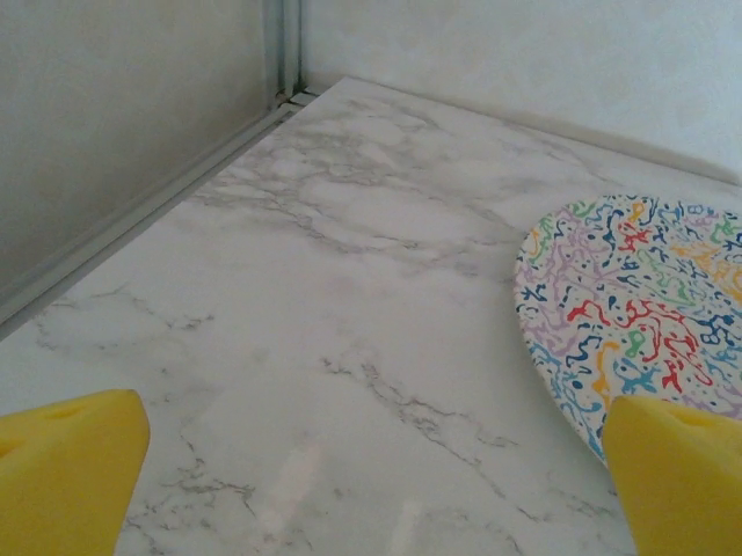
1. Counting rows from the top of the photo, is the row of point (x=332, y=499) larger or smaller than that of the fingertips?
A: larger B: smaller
A
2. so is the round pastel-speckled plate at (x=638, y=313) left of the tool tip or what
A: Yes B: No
B
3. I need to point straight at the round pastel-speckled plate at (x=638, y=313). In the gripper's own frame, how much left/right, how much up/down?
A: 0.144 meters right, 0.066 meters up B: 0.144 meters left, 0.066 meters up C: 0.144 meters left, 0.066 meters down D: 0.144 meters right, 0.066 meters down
D
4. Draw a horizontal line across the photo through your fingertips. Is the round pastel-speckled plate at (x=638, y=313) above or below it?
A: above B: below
A
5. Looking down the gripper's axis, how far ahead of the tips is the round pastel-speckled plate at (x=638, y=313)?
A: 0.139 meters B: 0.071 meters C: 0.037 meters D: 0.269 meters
A
